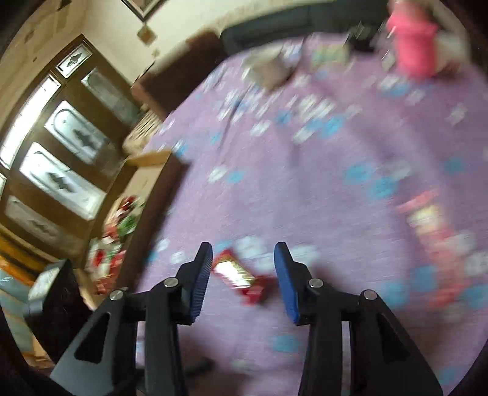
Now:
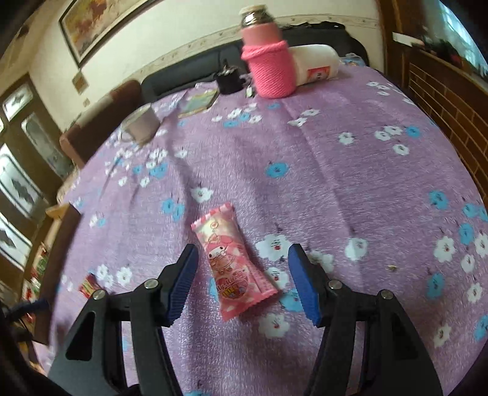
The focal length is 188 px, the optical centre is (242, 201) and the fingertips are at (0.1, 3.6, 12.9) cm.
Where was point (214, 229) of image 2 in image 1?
[439, 218]
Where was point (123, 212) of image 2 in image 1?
[278, 169]
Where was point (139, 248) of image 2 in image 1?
[323, 223]
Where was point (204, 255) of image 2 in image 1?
[420, 243]
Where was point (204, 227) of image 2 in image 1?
[421, 213]
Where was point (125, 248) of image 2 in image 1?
[295, 218]
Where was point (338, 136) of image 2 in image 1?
out of view
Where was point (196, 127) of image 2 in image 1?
[346, 84]
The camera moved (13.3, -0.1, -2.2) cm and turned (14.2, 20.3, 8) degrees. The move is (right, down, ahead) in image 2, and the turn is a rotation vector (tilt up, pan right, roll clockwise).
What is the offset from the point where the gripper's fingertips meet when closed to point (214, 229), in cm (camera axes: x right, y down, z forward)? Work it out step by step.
Match in image 1: (439, 218)
Lens distortion: too large to triangulate
Depth ≈ 14.5 cm
Right of the camera = (x - centre x) × depth / focal length = (214 - 242) × 14.5 / 188 = -2.2 cm
Down from the camera = (y - centre y) × depth / focal length = (229 - 201) × 14.5 / 188 = 2.2 cm
Offset = (right, down, depth) - fingertips = (-2.2, 2.2, 14.5) - (0.1, 3.6, 12.9) = (-2.3, -1.4, 1.6) cm
Between the fingers? no
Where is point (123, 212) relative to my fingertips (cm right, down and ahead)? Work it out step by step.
Match in image 1: (278, 169)
Lens distortion: too large to triangulate
Depth ≈ 22.7 cm
Right of the camera ≈ -16.8 cm
Down from the camera ≈ 1.6 cm
Offset = (right, down, depth) - fingertips = (-16.8, 1.6, 22.7) - (0.1, 3.6, 12.9) = (-16.9, -2.0, 9.8) cm
Between the fingers? no
